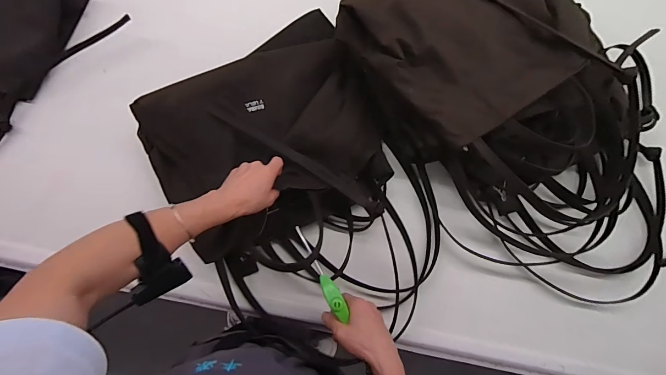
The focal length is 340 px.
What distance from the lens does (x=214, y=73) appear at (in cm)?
59.0

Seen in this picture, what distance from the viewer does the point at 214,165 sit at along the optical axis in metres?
0.559

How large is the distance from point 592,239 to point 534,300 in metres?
0.139

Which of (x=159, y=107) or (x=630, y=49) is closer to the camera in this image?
(x=159, y=107)

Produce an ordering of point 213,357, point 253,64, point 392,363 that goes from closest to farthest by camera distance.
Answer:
point 213,357 → point 392,363 → point 253,64

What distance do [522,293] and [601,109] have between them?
1.177 feet

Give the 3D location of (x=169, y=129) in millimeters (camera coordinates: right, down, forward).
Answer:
(-270, -95, 556)

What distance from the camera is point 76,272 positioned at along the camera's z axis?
33.0 centimetres

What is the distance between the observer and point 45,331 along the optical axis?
22.0 cm

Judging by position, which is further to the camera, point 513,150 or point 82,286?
point 513,150

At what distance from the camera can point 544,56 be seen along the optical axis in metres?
0.566

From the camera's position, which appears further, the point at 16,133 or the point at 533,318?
the point at 16,133

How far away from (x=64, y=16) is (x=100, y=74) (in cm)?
14.1

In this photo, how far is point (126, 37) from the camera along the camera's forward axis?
71.6 centimetres

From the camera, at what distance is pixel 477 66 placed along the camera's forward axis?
559mm

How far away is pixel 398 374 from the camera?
421 mm

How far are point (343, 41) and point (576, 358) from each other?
0.660m

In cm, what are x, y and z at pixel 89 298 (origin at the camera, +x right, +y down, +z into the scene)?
(-24.2, 11.1, 33.7)

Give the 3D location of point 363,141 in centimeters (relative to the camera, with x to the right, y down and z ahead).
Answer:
(4.9, -7.5, 55.3)

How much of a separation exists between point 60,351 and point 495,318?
60.6 cm

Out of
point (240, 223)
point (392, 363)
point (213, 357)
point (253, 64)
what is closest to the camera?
point (213, 357)

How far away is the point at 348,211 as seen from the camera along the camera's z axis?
1.929ft

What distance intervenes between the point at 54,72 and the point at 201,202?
51.4 centimetres
